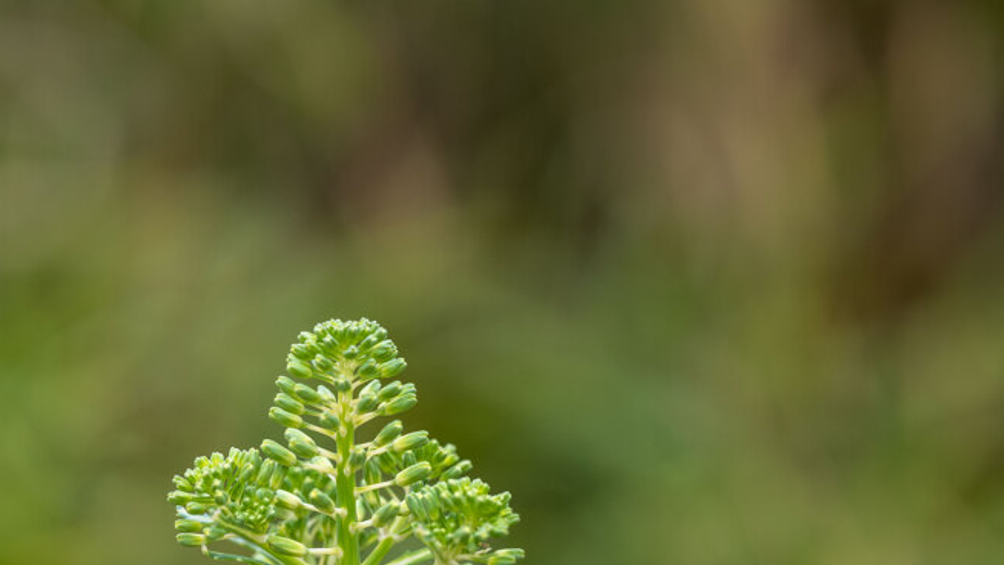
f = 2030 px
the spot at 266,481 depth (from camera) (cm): 28.5
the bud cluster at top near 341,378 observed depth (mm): 294
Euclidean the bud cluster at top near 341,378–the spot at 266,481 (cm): 2.1
